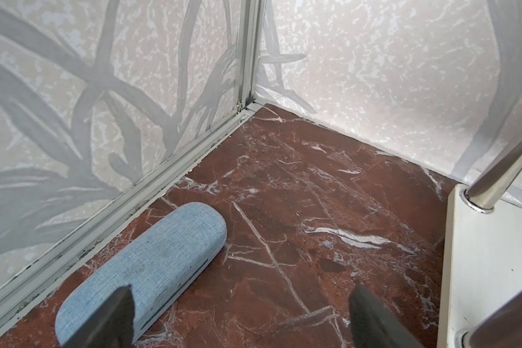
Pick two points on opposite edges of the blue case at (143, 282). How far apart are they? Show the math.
Real span ≈ 6.2 cm
Edge pixels: (117, 253), (166, 308)
Span in the image = sqrt((166 - 117)^2 + (308 - 253)^2) = 74 px
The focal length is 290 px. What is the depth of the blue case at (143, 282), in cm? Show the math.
Depth = focal length * real span / span in the image = 290 * 6.2 / 74 = 24.3 cm
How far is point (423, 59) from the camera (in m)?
0.414
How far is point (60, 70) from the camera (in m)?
0.282
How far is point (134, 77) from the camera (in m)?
0.361
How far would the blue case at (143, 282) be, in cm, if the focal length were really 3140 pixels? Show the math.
Depth = focal length * real span / span in the image = 3140 * 6.2 / 74 = 263.1 cm
